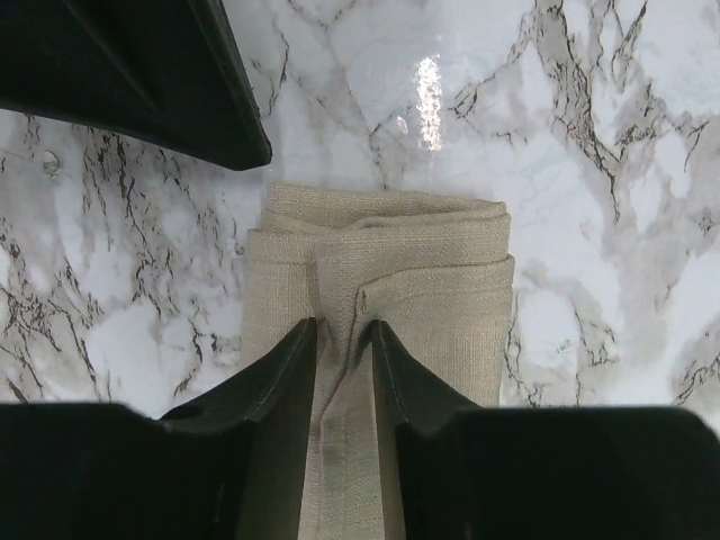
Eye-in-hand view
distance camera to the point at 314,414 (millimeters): 162
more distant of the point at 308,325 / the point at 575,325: point at 575,325
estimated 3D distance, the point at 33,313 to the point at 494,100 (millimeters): 190
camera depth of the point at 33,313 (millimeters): 160
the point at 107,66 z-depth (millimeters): 100
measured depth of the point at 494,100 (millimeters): 169
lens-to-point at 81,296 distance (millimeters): 161
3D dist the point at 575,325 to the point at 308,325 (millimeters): 117
